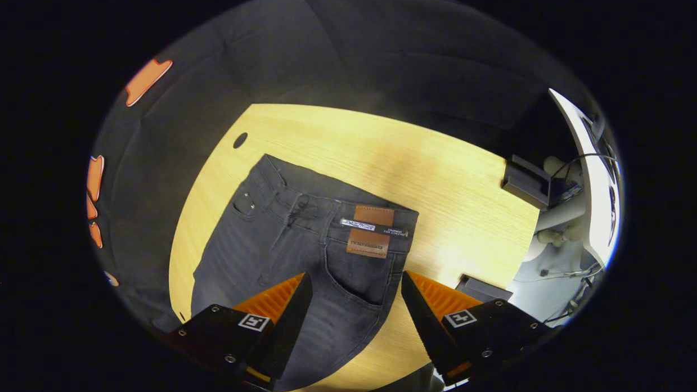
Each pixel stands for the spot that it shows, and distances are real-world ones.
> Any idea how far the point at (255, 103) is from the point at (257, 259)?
approx 58.3 cm
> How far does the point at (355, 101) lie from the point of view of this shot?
It's 63.7 cm away.
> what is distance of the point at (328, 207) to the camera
About 22.2 cm from the camera.
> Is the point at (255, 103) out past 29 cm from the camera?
yes
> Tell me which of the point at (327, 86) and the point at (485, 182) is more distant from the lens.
the point at (327, 86)
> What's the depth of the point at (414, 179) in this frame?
Its depth is about 22.6 cm.
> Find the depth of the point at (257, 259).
Around 24.1 cm.
